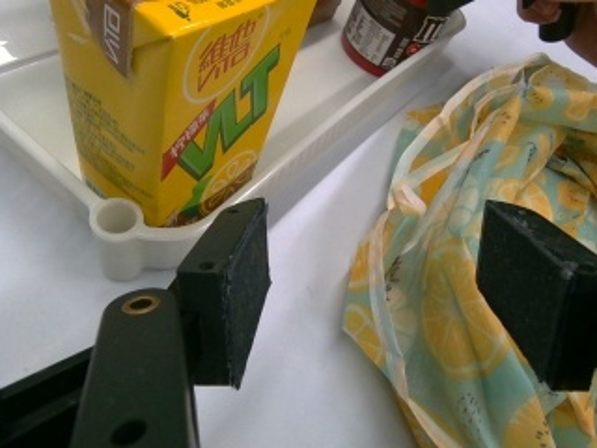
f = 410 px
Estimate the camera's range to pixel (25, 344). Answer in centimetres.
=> The camera is separated from pixel (25, 344) by 14.9cm.
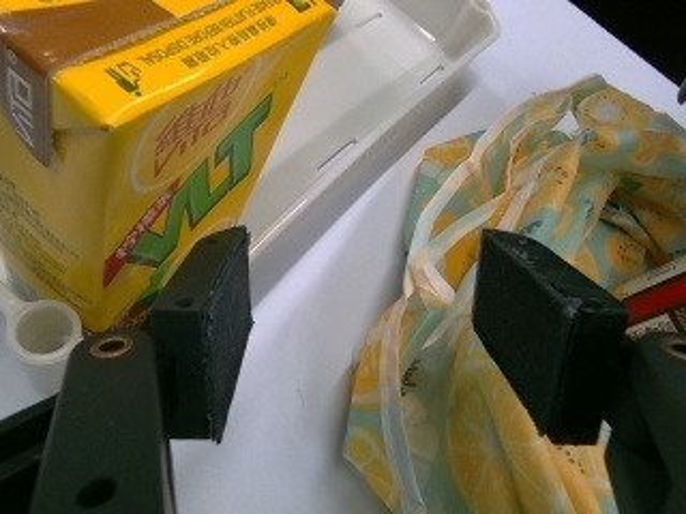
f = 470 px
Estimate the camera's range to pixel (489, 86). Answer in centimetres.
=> The camera is separated from pixel (489, 86) by 33.3cm.
